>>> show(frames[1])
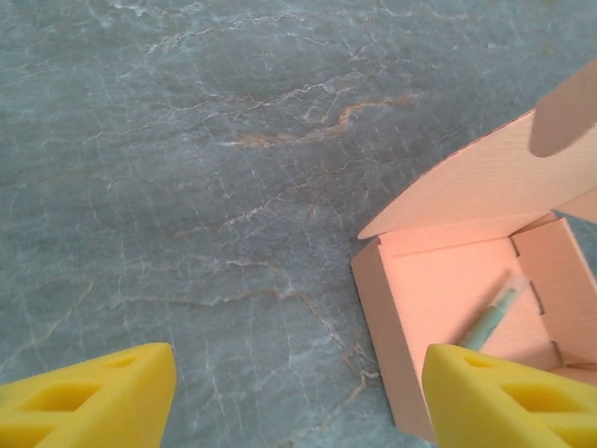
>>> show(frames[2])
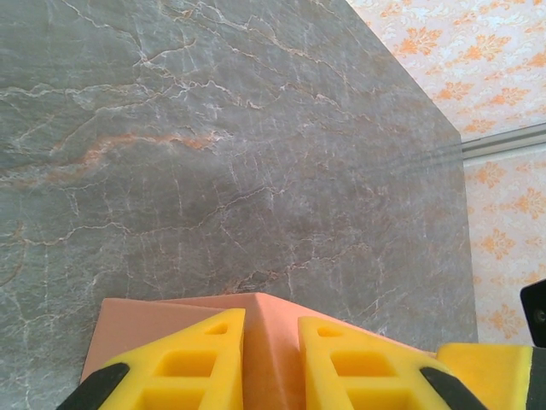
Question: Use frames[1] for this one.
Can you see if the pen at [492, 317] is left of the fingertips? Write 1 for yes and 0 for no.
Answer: 0

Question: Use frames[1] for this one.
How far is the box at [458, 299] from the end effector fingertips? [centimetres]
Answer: Distance is 19.7 centimeters.

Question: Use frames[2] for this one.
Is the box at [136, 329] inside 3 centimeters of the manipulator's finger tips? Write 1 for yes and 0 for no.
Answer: 0

